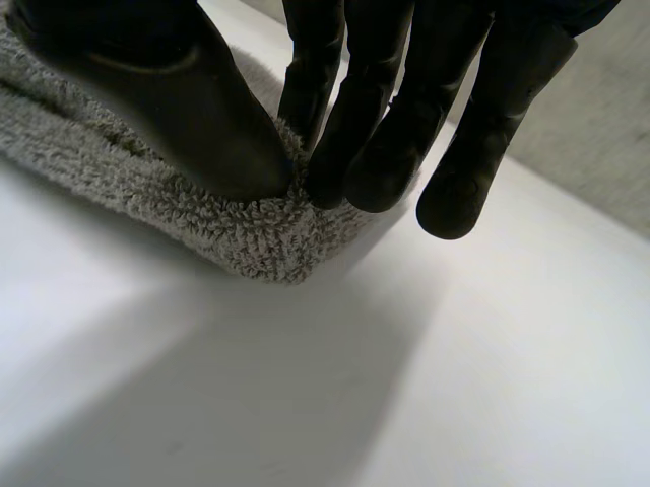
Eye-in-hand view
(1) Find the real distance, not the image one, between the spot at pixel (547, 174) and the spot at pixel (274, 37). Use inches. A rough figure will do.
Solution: It comes to 18 inches.
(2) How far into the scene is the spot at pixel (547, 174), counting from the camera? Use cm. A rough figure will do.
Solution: Close to 58 centimetres.
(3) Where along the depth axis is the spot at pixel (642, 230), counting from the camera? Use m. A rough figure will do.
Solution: 0.54 metres.
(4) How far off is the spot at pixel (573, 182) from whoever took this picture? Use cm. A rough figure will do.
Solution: It's 56 centimetres away.
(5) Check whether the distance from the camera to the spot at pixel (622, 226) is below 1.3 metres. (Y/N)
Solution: Y
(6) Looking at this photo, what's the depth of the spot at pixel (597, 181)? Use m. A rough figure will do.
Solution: Roughly 0.55 metres.
